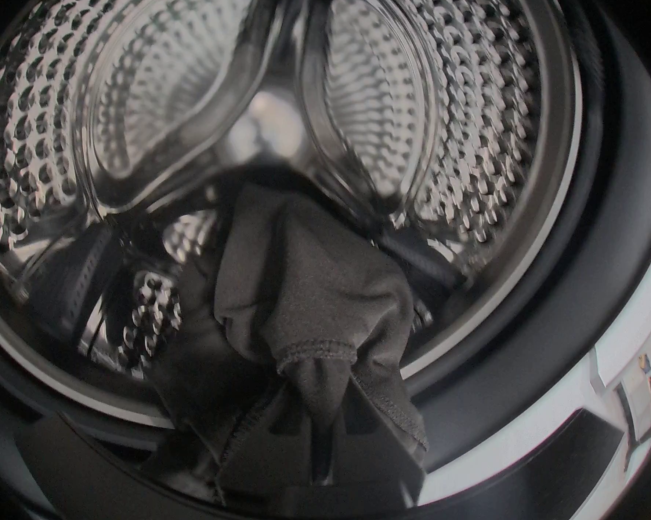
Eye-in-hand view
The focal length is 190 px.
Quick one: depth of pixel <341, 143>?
19.8 centimetres.

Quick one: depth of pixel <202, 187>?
17.9 centimetres.

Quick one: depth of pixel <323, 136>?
18.5 centimetres.

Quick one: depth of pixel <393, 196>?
29.3 centimetres.

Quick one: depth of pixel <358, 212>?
27.0 centimetres.

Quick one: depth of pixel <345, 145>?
20.3 centimetres.

